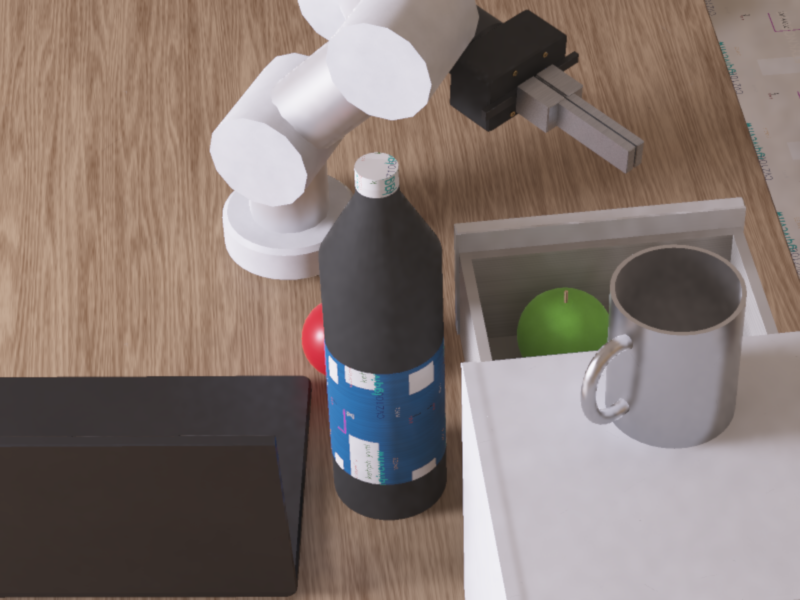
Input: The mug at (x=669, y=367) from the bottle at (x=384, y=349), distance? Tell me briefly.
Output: ~0.3 m
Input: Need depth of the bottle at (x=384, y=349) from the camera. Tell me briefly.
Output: Roughly 1.6 m.
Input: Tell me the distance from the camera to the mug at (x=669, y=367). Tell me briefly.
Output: About 1.4 m from the camera.
